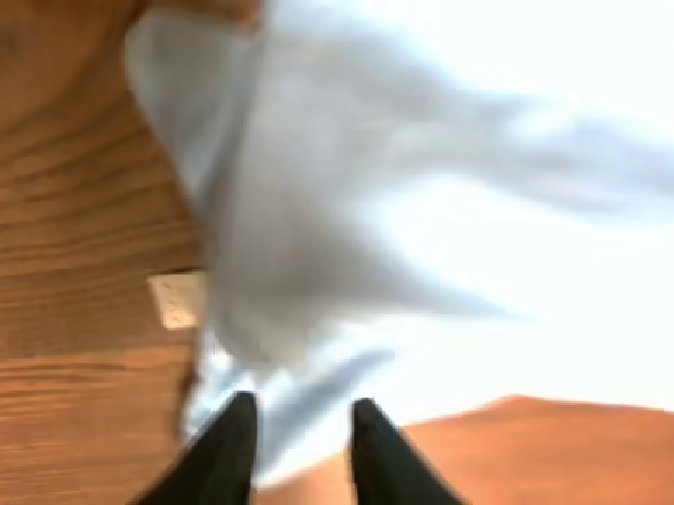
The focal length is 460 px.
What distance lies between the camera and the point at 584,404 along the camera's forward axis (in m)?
0.250

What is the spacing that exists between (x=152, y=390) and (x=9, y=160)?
0.113 m

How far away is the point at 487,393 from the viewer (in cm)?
23.1

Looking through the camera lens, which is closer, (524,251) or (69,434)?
(524,251)

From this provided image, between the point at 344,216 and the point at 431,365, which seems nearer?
the point at 344,216

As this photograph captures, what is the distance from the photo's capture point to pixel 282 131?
0.480ft

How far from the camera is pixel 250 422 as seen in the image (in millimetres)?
83

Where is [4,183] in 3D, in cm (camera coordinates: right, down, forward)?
(-10.7, -2.3, 14.0)

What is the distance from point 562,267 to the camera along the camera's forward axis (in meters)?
0.190

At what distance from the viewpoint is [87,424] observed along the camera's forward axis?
0.206 metres

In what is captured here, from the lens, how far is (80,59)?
0.125 meters

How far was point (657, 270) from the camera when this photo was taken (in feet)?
0.652

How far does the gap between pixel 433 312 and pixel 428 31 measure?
10.4 cm

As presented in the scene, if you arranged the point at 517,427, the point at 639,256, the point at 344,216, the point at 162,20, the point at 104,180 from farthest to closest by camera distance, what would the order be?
1. the point at 517,427
2. the point at 639,256
3. the point at 344,216
4. the point at 104,180
5. the point at 162,20

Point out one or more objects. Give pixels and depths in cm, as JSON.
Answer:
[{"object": "small white tag", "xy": [176, 299], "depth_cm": 17.4}]

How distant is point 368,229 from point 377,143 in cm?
3.2

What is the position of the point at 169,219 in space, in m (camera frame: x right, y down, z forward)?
(-0.059, -0.012, 0.156)

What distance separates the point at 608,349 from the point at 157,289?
20.5 cm
